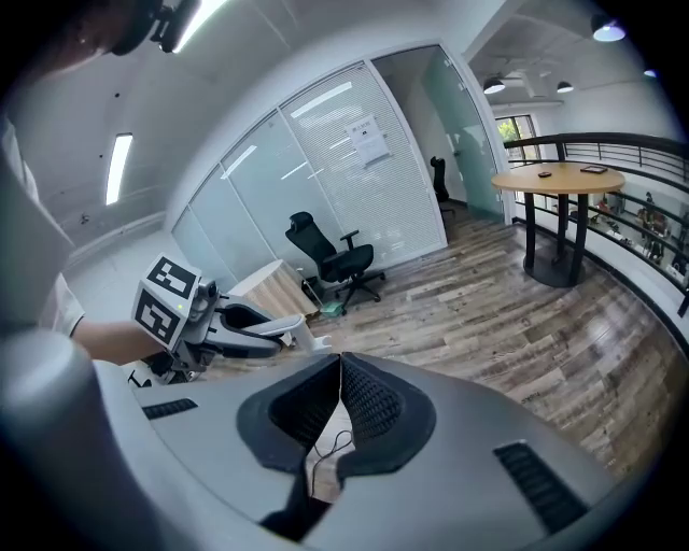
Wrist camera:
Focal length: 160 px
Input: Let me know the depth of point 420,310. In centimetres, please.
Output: 123.1 cm
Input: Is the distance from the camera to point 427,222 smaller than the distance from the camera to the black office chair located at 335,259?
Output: nope
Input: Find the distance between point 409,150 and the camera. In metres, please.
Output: 1.401 m
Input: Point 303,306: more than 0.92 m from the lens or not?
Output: yep
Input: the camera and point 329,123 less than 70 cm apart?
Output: nope
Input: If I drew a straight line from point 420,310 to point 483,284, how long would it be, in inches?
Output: 22.7 in
